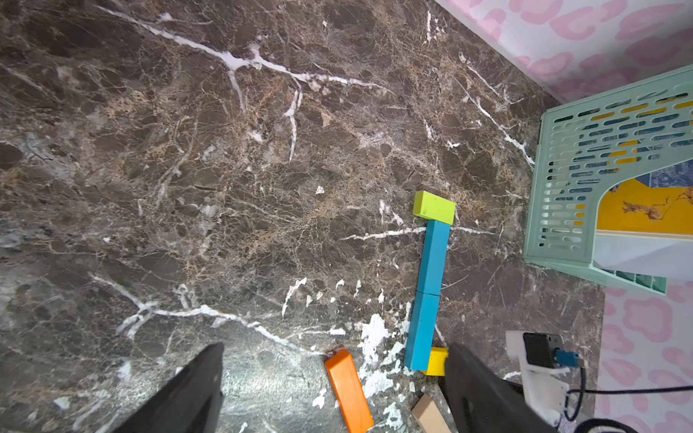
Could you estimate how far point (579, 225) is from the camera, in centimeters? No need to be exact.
40 centimeters.
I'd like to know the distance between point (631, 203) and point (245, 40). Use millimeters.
545 millimeters.
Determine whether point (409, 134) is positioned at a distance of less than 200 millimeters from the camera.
No.
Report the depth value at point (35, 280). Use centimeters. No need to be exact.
18 centimeters.
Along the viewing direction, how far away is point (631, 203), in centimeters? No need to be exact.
38 centimeters.
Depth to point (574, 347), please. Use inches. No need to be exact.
22 inches.
